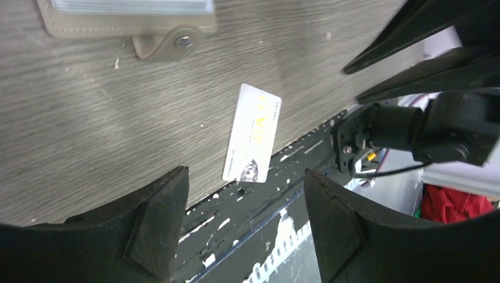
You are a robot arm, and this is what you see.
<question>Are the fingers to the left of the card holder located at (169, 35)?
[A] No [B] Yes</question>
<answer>[A]</answer>
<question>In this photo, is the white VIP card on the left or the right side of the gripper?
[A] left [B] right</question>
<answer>[B]</answer>
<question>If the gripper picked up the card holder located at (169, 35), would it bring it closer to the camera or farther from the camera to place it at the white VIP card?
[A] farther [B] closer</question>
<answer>[A]</answer>
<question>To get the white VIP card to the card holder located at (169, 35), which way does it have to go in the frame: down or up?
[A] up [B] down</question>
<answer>[A]</answer>
